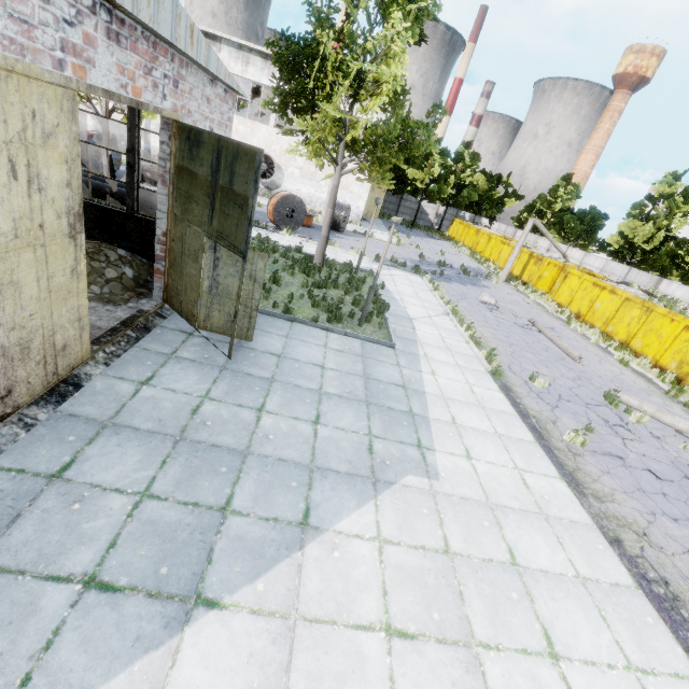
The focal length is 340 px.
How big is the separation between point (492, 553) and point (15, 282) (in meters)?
6.99

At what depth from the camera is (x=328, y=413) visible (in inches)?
257

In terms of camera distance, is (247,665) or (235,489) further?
(235,489)

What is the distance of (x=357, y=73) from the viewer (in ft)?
35.5

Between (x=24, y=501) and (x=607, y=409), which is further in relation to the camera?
(x=607, y=409)

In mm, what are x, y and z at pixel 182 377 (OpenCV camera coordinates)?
(-2939, 596, 6250)

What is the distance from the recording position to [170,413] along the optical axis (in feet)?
17.7

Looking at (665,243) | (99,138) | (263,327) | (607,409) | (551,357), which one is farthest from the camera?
(665,243)

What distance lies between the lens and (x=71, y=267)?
4.85m

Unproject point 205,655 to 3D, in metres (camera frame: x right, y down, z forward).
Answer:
(-1.24, 2.76, 3.06)

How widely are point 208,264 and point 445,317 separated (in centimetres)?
1002

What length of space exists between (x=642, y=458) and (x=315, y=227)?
2154 centimetres

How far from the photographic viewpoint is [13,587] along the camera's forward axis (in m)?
3.09

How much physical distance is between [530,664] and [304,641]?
2.50m

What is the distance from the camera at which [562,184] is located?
42.5 m

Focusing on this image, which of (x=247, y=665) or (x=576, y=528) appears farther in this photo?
(x=576, y=528)

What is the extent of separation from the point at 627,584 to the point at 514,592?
207 cm

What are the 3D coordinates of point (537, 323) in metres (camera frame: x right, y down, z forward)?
(9.38, -1.02, 16.72)

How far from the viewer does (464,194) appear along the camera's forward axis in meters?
46.8

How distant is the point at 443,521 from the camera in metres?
5.07

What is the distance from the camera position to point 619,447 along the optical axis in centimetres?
821

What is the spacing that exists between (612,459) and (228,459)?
8.50 meters

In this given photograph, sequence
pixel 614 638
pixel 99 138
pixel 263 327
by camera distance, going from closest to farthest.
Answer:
pixel 614 638, pixel 263 327, pixel 99 138
